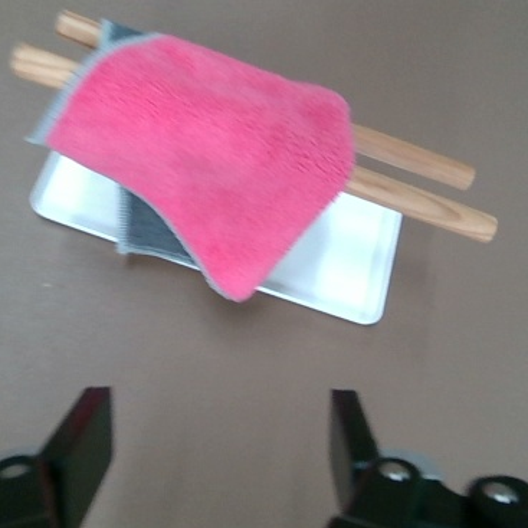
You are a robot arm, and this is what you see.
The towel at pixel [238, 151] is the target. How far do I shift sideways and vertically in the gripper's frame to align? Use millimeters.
Shift 2 millimeters to the right and 77 millimeters up.
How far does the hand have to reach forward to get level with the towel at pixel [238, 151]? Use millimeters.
Estimated 99 millimeters.
